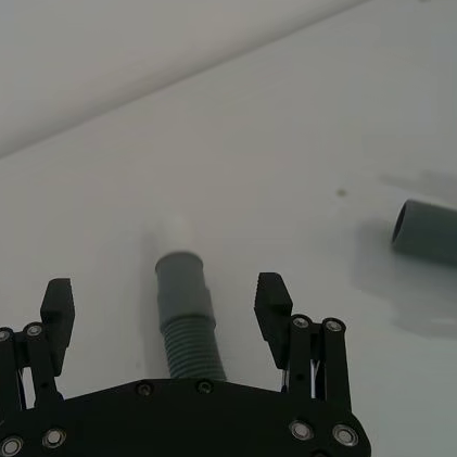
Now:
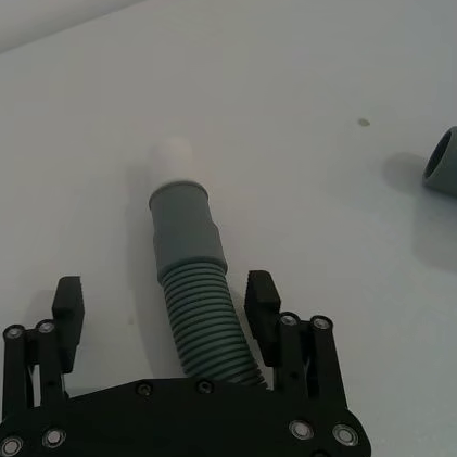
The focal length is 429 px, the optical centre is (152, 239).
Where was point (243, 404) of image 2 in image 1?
on the gripper
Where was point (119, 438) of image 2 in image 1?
on the gripper
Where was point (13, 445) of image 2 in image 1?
on the gripper
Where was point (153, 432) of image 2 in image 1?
on the gripper
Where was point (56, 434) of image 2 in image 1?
on the gripper
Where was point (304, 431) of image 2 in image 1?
on the gripper
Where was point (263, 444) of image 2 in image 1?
on the gripper
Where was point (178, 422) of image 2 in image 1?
on the gripper
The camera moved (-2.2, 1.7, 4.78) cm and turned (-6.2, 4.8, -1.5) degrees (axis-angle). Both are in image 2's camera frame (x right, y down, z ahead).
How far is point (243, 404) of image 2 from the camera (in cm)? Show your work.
Same point in image 1: it moves with the camera, so can't triangulate
Estimated depth ≈ 11.2 cm
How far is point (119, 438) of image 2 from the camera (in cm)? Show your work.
Same point in image 1: it moves with the camera, so can't triangulate
Estimated depth ≈ 10.4 cm
